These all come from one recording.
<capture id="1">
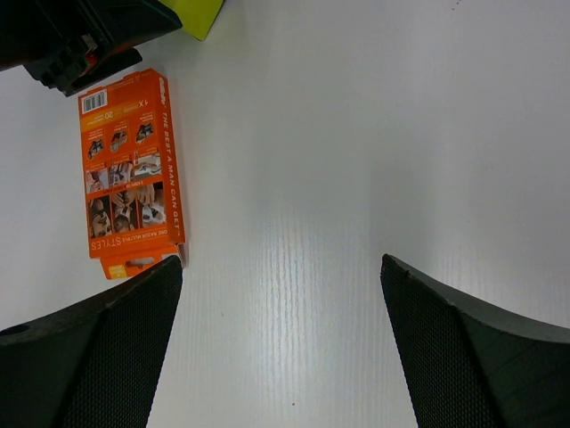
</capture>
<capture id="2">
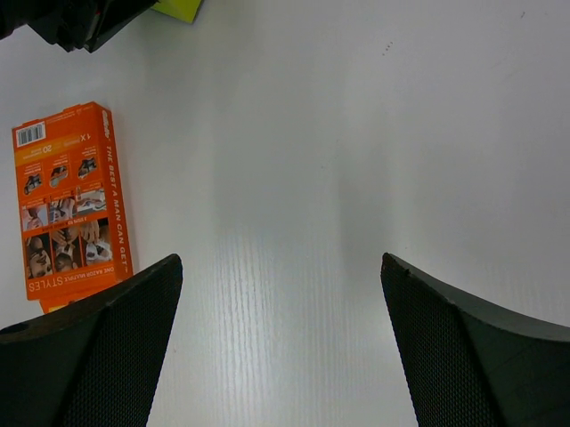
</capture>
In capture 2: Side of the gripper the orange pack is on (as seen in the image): left
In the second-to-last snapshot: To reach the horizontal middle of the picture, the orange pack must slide right.
